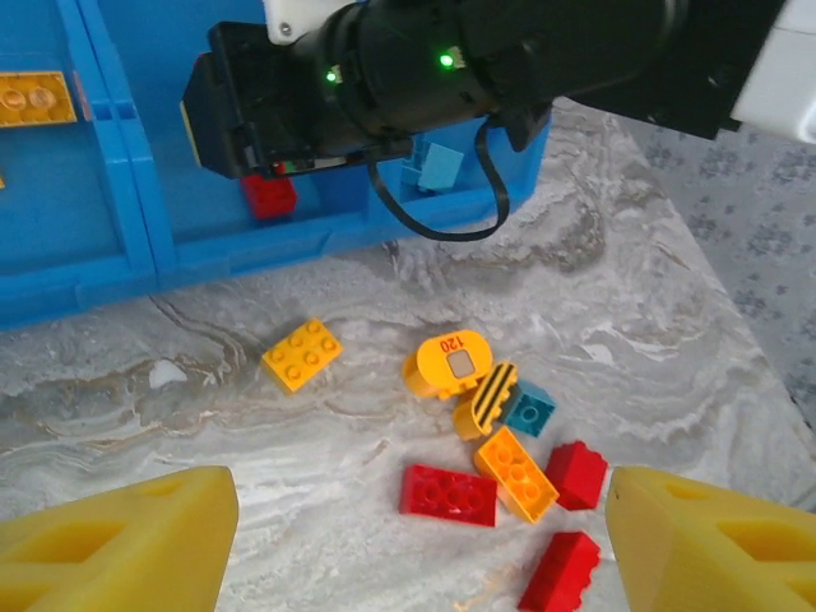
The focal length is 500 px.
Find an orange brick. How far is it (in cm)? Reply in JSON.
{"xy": [517, 473], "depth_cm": 36.7}
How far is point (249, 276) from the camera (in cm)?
36.8
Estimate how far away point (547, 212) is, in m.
0.517
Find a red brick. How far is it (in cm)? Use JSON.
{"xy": [449, 494], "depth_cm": 33.9}
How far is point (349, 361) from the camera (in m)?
0.371
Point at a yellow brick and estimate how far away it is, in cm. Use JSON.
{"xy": [32, 98], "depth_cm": 32.7}
